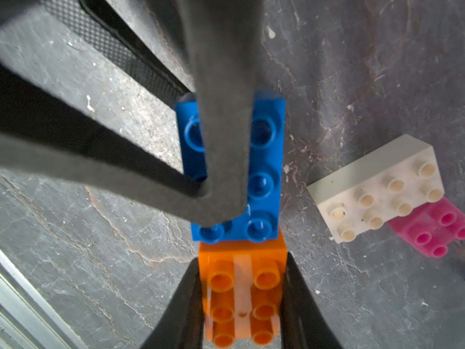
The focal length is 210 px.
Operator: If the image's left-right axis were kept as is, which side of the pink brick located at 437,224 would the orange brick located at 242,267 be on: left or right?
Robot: Left.
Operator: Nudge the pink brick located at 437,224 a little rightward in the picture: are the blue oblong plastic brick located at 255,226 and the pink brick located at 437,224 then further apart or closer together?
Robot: Further apart.
